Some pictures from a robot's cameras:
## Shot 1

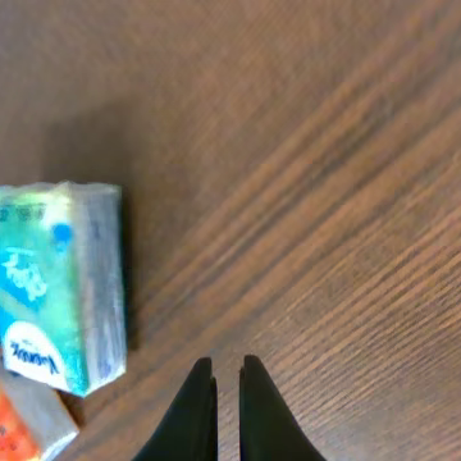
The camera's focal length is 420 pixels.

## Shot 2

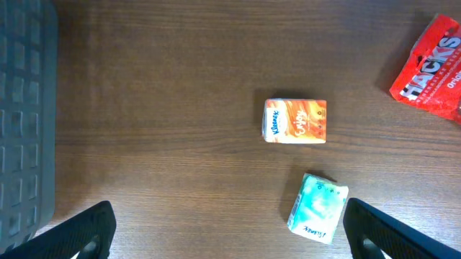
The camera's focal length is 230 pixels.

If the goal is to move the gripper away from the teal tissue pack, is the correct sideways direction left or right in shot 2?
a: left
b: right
a

